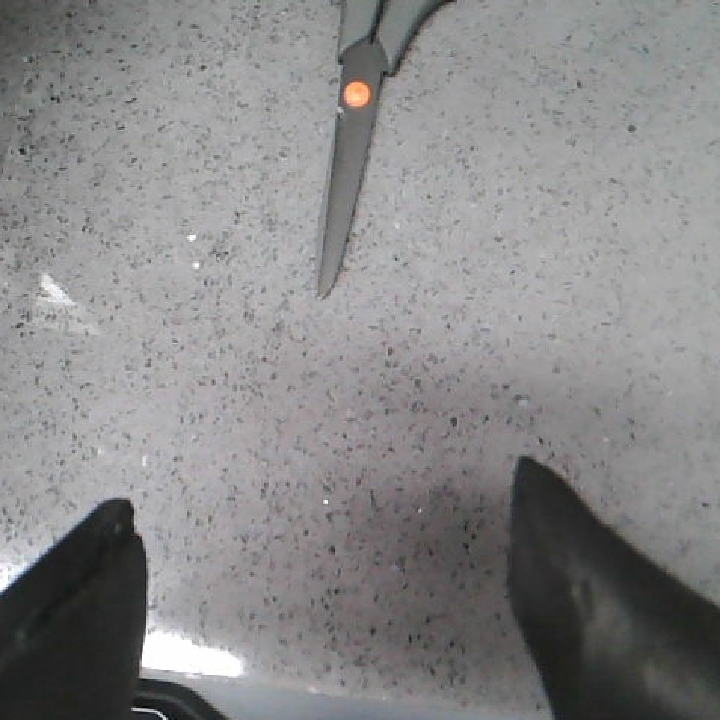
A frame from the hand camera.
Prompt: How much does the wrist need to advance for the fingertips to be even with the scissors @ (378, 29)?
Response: 8.5 in

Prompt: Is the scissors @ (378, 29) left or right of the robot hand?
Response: right

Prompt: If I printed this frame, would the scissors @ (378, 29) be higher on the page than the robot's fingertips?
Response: yes

